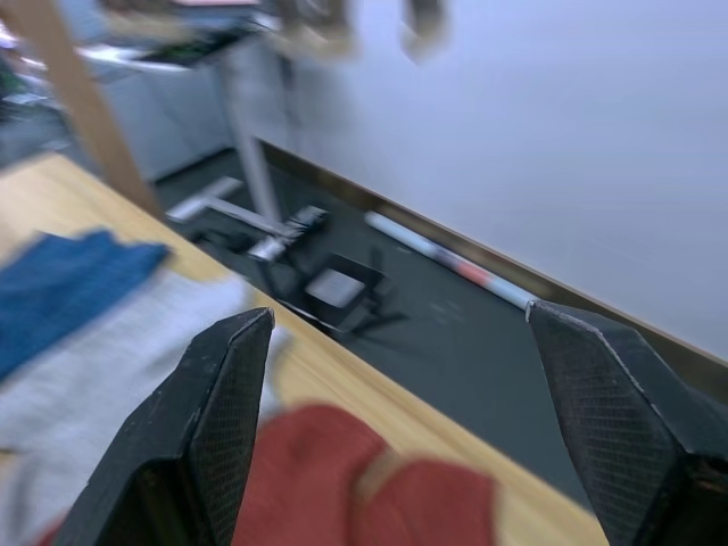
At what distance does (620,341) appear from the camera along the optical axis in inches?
2.91

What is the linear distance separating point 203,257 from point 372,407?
0.251 m

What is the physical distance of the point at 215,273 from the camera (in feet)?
1.414

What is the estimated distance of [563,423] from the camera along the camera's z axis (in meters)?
0.091

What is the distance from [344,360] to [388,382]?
1.60 inches

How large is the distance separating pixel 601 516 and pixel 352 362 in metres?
0.272

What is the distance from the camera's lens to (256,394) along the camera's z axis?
9.3cm

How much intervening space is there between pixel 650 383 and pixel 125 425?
0.077 meters

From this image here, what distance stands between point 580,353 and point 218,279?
1.266 feet

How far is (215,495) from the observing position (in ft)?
0.223

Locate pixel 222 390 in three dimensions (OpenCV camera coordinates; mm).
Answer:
(-23, 19, 71)

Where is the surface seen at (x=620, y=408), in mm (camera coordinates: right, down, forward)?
(39, 21, 69)

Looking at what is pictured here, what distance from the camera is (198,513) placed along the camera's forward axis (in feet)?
0.210

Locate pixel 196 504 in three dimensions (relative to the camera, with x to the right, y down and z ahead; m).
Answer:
(-0.024, 0.033, 0.063)

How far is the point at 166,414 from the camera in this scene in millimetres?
65

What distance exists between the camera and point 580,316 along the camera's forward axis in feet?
0.285

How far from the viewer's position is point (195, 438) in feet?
0.201
